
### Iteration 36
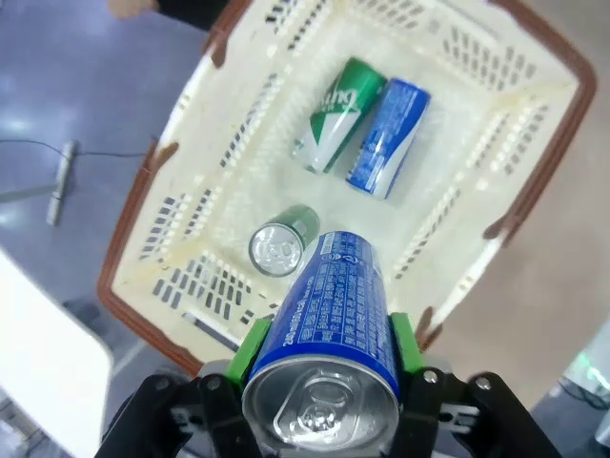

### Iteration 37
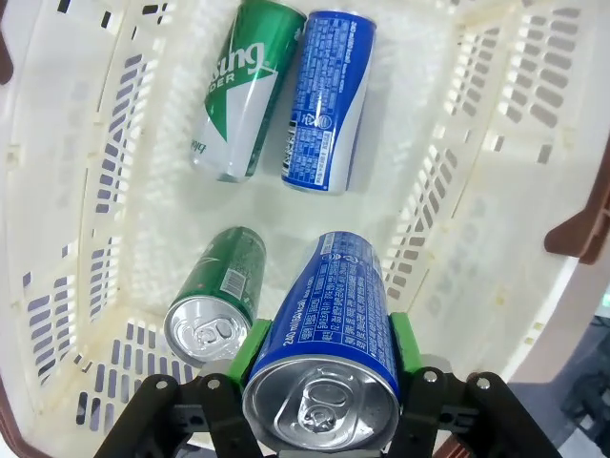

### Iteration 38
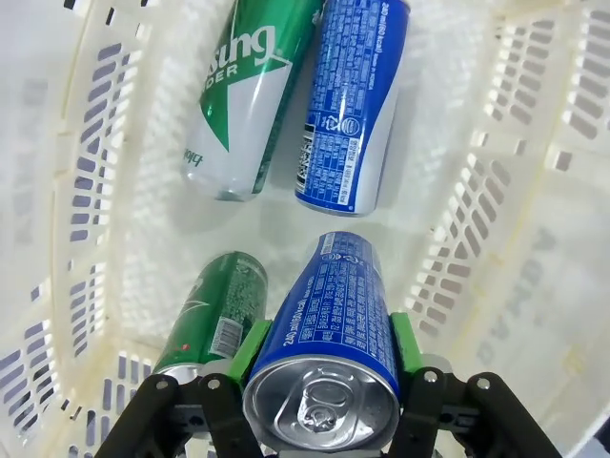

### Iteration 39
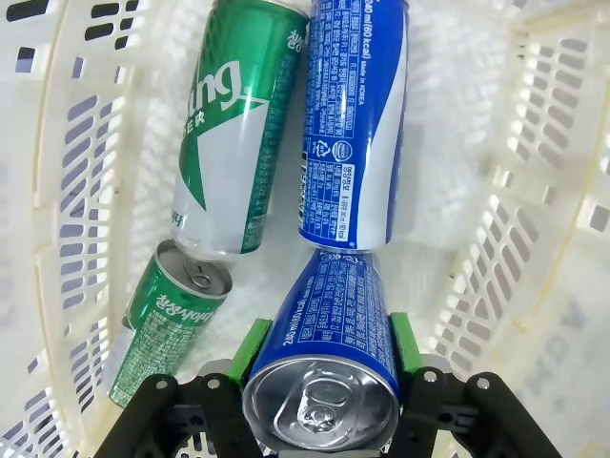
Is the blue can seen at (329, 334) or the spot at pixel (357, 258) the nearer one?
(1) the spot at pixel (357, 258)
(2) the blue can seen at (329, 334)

2

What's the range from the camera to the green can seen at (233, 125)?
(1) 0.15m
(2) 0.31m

1

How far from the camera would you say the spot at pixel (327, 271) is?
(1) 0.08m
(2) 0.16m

2

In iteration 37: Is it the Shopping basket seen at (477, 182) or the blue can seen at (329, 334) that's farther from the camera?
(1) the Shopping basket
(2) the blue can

1

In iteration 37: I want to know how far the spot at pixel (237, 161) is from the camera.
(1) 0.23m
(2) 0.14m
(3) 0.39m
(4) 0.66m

1

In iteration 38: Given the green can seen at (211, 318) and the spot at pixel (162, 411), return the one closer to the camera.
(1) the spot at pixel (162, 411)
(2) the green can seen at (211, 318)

1

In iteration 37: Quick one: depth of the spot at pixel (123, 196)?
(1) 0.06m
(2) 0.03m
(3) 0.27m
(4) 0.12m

3

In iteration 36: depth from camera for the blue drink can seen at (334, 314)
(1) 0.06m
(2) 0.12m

2

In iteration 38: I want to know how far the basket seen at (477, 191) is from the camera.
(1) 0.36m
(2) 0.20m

2

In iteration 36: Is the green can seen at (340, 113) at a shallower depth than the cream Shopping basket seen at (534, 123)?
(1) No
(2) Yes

1

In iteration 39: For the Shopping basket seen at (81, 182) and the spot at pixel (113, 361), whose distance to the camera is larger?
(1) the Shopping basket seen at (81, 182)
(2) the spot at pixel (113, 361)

2

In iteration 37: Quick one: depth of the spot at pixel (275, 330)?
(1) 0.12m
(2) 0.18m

1

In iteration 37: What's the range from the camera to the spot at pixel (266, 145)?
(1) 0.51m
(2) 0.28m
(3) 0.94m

2

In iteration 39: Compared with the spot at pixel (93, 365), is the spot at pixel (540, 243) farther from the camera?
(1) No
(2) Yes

1

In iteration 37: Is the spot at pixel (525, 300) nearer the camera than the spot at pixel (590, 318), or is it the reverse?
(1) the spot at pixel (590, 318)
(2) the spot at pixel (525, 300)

2

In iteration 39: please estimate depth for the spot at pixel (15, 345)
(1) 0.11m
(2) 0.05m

1

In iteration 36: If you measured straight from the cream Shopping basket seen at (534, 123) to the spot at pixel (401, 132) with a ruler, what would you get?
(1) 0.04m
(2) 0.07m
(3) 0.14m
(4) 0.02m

3

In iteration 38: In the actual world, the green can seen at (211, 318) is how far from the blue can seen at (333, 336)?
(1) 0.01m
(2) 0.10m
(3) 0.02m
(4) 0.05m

2

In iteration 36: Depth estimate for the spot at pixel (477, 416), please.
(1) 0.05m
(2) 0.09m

2

